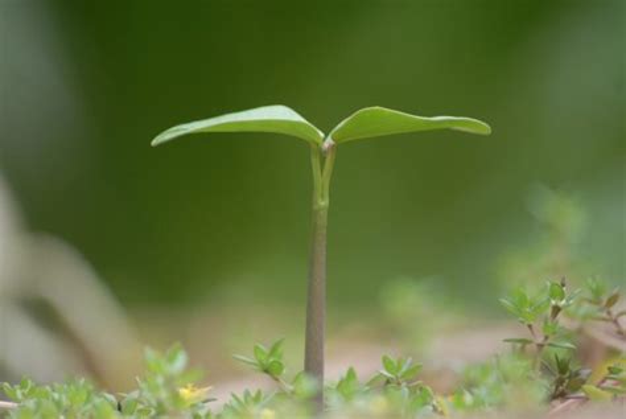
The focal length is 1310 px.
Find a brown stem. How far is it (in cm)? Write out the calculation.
Position in the image: (317, 274)
Endpoints: (317, 411), (330, 142)
Size in pixels = sqrt((330 - 317)**2 + (411 - 142)**2) = 269 px
Physical size ~ 5.3 cm
Depth = focal length * physical size / size in pixels = 1310 * 5.3 / 269 = 25.8 cm
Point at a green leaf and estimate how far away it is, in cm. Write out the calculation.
Position in the image: (250, 124)
Endpoints: (152, 140), (318, 130)
Size in pixels = sqrt((318 - 152)**2 + (140 - 130)**2) = 166 px
Physical size ~ 3.1 cm
Depth = focal length * physical size / size in pixels = 1310 * 3.1 / 166 = 24.5 cm
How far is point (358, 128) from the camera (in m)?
0.25
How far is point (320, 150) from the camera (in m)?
0.26
